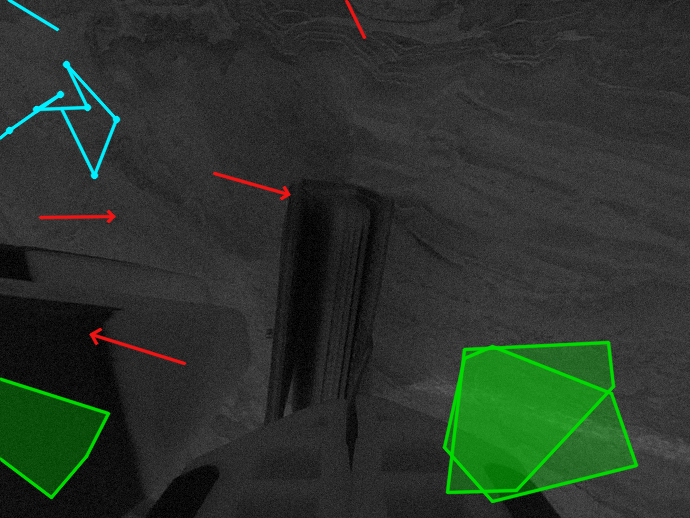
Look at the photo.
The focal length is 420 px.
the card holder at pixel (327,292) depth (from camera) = 15.4 cm
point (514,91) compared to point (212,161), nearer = Point (514,91)
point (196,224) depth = 21.8 cm
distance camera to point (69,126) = 24.9 cm
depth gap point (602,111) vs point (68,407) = 6.8 cm
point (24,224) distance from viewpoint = 28.1 cm
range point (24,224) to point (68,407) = 27.4 cm
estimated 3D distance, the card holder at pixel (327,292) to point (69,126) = 20.6 cm
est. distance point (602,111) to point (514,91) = 2.9 cm
